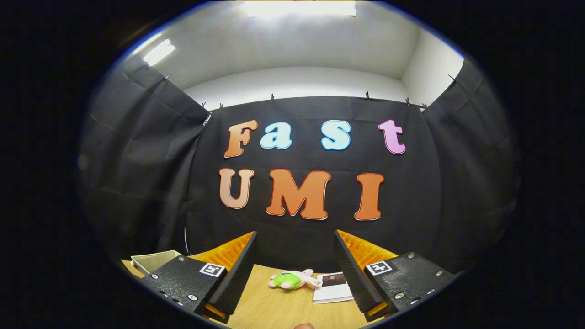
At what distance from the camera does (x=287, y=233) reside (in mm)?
786

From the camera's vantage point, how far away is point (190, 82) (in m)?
1.950

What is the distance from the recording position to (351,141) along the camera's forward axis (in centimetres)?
89.7

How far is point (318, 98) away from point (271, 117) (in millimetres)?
419

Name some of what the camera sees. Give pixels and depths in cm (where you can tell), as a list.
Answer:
- wooden table [274, 306]
- green-and-pink plush toy [291, 279]: 42.8 cm
- printed booklet [333, 288]

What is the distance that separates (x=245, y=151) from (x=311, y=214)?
2.233 ft

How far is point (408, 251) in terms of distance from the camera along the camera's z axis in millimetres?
582

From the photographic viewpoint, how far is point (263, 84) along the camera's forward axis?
6.064ft

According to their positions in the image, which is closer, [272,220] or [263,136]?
[272,220]

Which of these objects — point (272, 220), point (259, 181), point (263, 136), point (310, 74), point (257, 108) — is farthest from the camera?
point (310, 74)

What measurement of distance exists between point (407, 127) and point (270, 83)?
6.246ft

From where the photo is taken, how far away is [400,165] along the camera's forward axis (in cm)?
77.8

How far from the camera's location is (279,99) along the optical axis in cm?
115.9

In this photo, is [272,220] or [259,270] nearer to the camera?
[259,270]

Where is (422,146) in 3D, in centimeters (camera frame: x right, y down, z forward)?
(90.2, -19.6, 77.4)

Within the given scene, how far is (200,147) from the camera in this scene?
113.4 centimetres

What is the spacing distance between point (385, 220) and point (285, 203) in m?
0.596

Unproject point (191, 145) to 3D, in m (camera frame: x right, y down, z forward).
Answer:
(-0.954, -0.263, 1.102)
